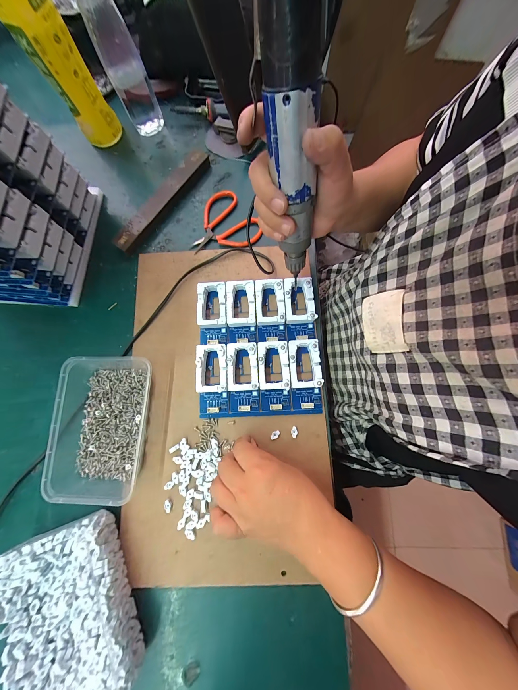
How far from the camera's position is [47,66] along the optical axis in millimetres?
284

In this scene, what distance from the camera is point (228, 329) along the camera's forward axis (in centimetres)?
31.7

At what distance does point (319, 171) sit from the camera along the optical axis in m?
0.185

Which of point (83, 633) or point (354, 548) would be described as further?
point (83, 633)

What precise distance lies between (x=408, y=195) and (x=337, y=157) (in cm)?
9.6

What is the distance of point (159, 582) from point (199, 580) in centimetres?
4.7

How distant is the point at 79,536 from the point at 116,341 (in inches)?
9.03

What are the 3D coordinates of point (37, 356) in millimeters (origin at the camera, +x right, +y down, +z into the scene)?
(-312, 16, 312)

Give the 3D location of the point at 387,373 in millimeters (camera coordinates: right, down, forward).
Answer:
(121, 27, 207)

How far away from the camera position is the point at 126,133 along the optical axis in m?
0.376

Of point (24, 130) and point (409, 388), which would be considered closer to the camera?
point (409, 388)

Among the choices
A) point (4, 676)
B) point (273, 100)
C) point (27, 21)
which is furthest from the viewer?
point (27, 21)

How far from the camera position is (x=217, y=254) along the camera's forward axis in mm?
340

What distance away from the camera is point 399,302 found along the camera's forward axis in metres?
0.199

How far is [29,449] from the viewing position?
11.73 inches

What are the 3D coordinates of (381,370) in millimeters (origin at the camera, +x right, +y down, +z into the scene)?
(118, 25, 214)

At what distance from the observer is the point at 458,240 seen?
17.0cm

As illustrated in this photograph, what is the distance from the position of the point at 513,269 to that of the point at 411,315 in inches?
2.47

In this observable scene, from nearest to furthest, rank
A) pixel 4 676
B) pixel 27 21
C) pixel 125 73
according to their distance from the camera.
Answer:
1. pixel 4 676
2. pixel 27 21
3. pixel 125 73

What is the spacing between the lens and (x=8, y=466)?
11.61 inches

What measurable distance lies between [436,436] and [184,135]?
0.540m

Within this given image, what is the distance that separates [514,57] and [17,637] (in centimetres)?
65.2

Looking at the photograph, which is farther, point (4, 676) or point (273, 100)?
point (4, 676)
